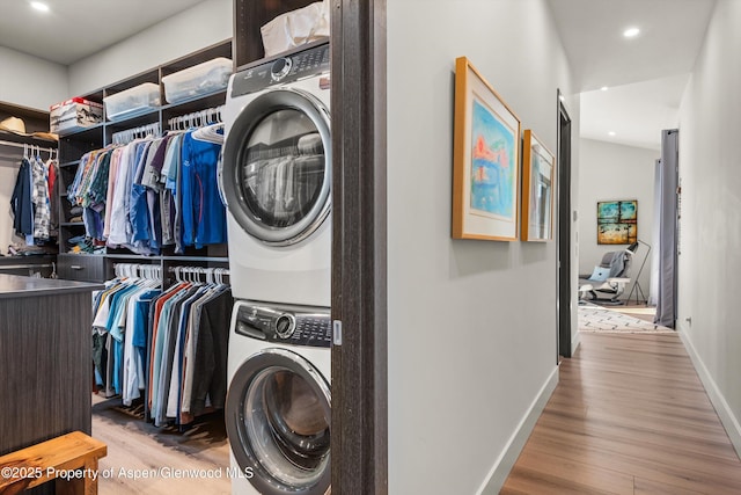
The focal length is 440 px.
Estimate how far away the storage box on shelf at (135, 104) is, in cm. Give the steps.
Opposite edges: (104, 108), (161, 92)
Physical size ≈ 40.0 cm
Size in pixels = √((161 - 104)² + (108 - 92)²) = 59 px
Depth = focal length × physical size / size in pixels = 440 × 40.0 / 59 = 298.3 cm
